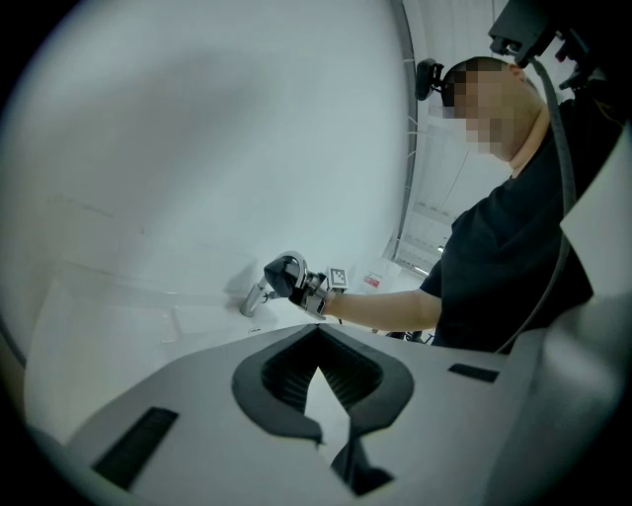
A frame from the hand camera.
If I'm looking through this camera, how far away is the faucet at x=254, y=296? No need to be exact.
Answer: 470 millimetres
The cloth at x=280, y=276 or pixel x=428, y=249, which one's closer?
Answer: The cloth at x=280, y=276
Depth check: which is nearer the camera, pixel x=347, y=314 or pixel x=197, y=230?
Answer: Pixel x=197, y=230
Which object has the greater depth, pixel x=224, y=233 or pixel x=314, y=152?
Answer: Pixel x=314, y=152
How far does the camera sit from pixel x=288, y=247? No need to be exact.
Answer: 598 millimetres
Estimate how far from the lens pixel x=175, y=233 is. No need to be exact.
Answer: 262 millimetres
How far from pixel x=175, y=233 is the cloth at x=280, y=276? No need to be exact.
Answer: 282 millimetres
Give me the direct distance from pixel x=347, y=314 to the faucet at x=254, y=296. No need to be exact.
Answer: 303 millimetres
